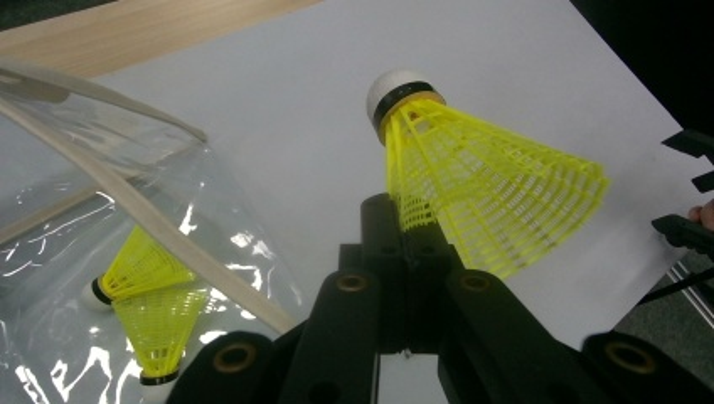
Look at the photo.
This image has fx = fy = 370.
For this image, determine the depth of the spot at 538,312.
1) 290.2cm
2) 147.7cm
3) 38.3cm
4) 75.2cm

3

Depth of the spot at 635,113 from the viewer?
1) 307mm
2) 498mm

2

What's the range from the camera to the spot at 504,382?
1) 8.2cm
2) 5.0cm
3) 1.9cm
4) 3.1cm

2

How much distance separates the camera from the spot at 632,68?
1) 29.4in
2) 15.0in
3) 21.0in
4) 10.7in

3

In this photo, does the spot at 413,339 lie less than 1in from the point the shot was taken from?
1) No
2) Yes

1

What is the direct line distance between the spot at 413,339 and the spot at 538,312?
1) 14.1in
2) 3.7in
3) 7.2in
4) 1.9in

1

